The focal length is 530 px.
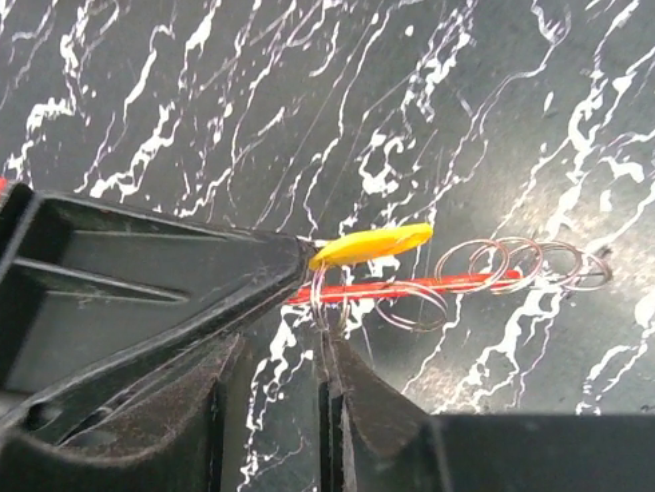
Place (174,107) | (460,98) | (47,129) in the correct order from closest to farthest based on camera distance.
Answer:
(460,98) → (174,107) → (47,129)

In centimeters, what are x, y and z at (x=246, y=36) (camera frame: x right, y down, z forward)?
(-6.2, -15.9, 40.8)

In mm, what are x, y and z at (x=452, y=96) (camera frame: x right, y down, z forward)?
(81, -96, 349)

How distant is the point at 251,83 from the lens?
0.405 metres

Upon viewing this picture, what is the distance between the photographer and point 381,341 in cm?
36.2

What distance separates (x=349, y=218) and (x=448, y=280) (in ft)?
0.265

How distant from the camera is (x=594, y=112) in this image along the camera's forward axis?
0.318 meters

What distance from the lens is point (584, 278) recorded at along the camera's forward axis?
0.317m

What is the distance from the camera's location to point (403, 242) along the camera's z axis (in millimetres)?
171

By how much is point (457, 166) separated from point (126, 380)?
0.875ft

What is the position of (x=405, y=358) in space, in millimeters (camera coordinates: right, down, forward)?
(53, 77, 355)

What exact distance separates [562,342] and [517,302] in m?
0.035

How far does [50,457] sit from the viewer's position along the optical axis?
3.6 cm

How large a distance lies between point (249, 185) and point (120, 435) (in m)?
0.343

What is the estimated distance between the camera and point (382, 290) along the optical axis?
1.186ft

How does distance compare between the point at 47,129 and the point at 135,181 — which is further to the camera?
the point at 47,129

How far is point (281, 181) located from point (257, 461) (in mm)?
216

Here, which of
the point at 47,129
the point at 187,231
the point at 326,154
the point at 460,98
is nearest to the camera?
the point at 187,231

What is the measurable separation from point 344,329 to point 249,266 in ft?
0.766

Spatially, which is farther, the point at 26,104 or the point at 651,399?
the point at 26,104

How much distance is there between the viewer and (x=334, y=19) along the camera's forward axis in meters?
0.381

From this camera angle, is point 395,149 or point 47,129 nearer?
point 395,149

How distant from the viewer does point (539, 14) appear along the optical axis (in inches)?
13.05
